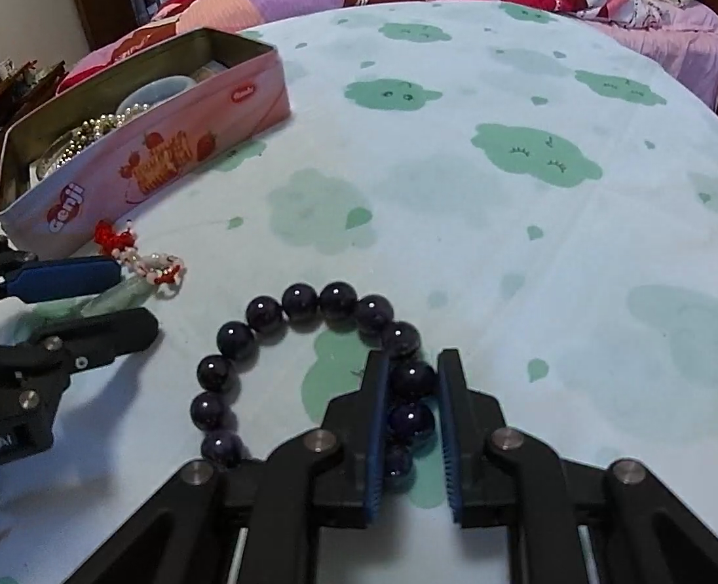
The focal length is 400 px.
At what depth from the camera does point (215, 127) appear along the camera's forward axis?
8.32 inches

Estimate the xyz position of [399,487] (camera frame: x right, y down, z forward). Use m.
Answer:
(0.010, 0.055, 0.103)

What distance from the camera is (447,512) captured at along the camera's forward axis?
96mm

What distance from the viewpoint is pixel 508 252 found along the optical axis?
0.490ft

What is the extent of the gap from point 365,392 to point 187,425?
6.9cm

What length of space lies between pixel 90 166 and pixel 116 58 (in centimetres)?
82.9

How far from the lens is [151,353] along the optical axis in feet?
0.47

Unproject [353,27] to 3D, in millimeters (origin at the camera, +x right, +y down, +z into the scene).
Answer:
(-12, -251, 324)

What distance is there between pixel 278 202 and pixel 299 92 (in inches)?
4.73

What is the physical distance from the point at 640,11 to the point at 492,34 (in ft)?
3.06

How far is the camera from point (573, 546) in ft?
0.15

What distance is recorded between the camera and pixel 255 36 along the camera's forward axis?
34.6 cm

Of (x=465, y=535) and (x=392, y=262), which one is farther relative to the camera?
(x=392, y=262)

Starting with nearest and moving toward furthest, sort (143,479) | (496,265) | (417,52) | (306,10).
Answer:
(143,479)
(496,265)
(417,52)
(306,10)

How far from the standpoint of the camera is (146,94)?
27.3cm

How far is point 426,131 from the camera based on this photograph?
20.7 cm

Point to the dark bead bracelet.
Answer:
[316,372]

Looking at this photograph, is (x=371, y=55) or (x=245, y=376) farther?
(x=371, y=55)
